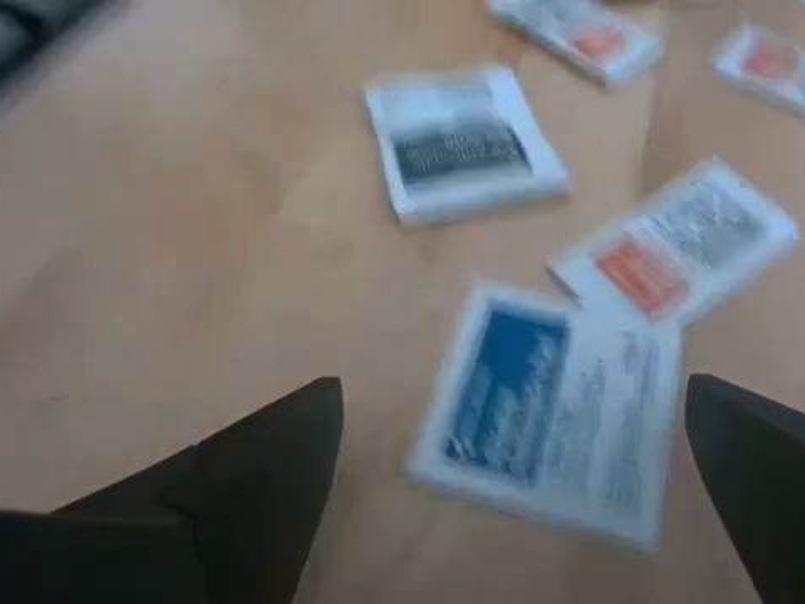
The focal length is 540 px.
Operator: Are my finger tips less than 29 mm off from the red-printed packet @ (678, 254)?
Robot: nope
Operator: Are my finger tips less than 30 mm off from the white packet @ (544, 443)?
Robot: yep
